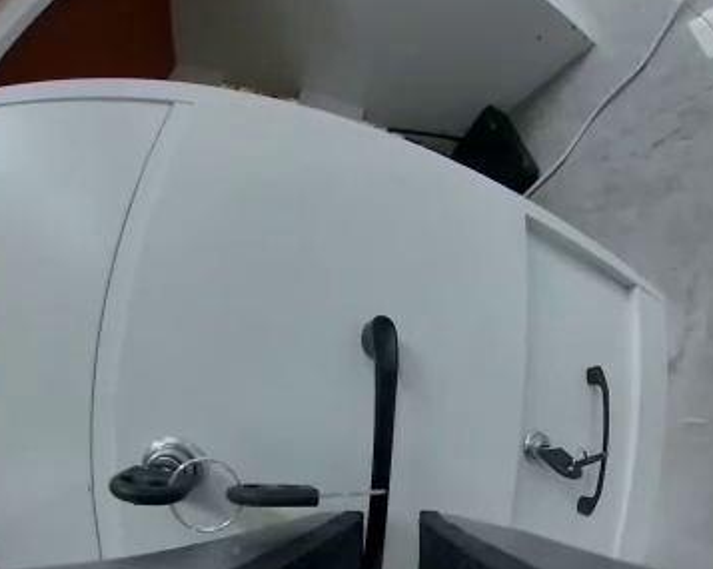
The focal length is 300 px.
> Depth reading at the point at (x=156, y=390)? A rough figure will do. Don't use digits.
ten centimetres
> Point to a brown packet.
no brown packet in view
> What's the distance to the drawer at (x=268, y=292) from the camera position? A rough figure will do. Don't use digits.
twelve centimetres
